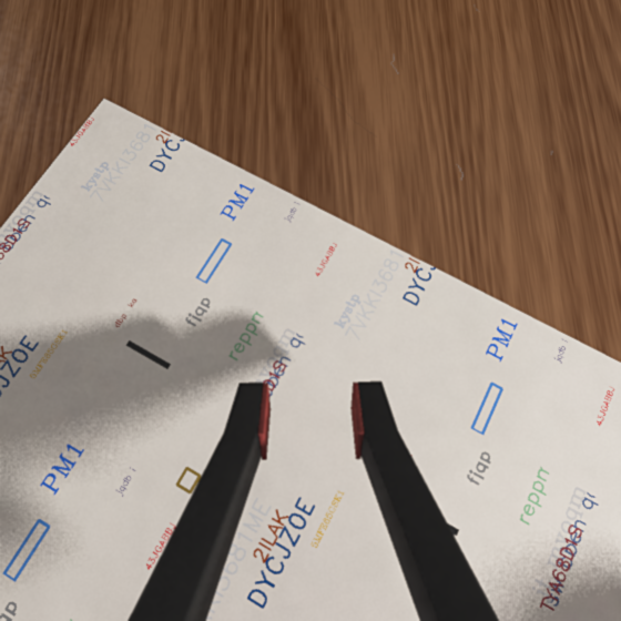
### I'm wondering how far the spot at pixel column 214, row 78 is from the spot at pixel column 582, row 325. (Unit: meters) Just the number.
0.181

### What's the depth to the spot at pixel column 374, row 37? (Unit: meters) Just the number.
0.197

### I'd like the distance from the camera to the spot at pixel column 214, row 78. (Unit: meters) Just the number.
0.189

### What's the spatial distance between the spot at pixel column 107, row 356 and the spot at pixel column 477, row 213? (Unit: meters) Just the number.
0.153

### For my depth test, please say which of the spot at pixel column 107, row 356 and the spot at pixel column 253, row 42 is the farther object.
spot at pixel column 253, row 42

